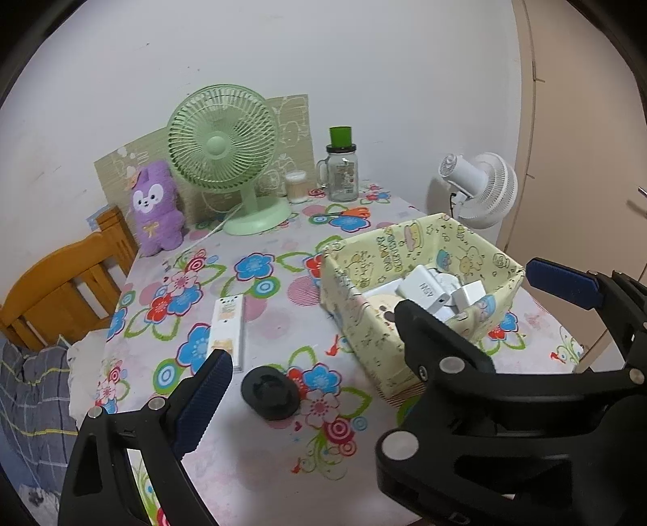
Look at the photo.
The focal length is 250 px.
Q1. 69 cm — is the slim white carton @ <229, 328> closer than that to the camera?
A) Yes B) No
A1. A

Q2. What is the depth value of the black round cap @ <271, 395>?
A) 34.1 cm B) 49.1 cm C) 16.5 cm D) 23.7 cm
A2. D

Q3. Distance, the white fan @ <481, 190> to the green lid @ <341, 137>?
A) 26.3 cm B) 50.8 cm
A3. B

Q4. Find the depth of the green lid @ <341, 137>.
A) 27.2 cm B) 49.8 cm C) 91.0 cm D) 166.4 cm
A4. B

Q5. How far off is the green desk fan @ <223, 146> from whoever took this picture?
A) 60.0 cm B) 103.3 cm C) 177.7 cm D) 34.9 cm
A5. D

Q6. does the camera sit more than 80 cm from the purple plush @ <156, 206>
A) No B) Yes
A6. A

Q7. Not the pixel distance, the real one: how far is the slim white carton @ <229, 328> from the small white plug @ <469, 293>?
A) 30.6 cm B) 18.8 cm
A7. A

